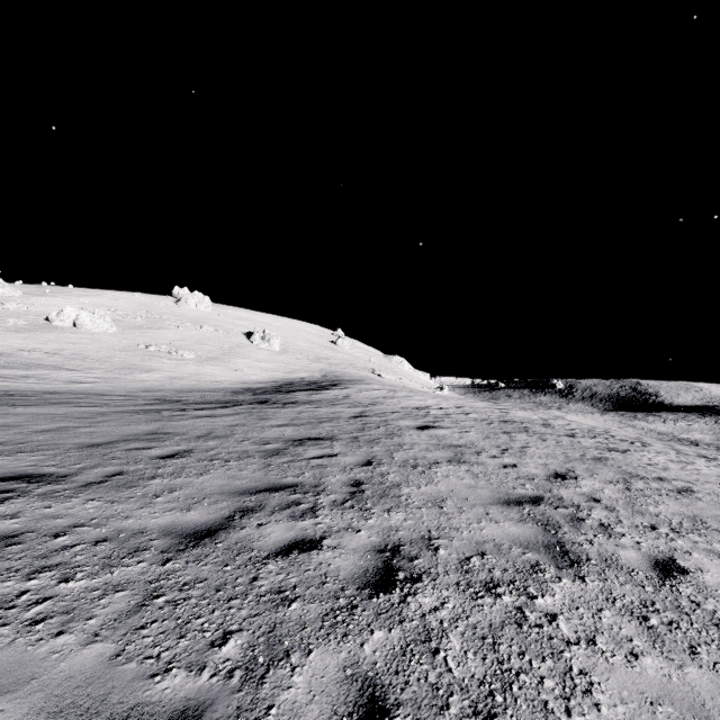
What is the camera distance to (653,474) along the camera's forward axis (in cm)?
872

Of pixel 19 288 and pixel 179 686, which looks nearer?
pixel 179 686

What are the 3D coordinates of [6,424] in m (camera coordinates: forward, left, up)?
(9.91, 9.74, -1.78)

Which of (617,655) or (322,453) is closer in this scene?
(617,655)

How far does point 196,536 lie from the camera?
4086 millimetres

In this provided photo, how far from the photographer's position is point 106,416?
1239cm

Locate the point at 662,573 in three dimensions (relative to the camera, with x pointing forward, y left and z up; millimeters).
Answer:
(3895, -3268, -2306)

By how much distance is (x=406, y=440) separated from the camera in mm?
10211

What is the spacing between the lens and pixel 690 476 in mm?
9141

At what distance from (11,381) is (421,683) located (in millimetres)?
29982

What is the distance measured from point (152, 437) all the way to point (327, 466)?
5206 mm

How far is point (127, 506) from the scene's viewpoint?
4.81 m

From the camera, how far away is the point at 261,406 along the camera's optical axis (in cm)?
1709

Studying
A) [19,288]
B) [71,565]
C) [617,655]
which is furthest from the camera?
[19,288]

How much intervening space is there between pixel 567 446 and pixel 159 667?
1220 cm

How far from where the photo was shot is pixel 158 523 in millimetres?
4359

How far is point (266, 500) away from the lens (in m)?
5.27

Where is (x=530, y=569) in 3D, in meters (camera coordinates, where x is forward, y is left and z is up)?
(3.70, -1.75, -2.15)

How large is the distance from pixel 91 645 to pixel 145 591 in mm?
608

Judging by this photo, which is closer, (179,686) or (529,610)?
(179,686)

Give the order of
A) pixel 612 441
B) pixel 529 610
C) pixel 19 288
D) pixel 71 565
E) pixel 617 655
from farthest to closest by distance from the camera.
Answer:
pixel 19 288, pixel 612 441, pixel 71 565, pixel 529 610, pixel 617 655

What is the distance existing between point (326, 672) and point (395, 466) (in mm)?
5199

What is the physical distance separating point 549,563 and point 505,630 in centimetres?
142
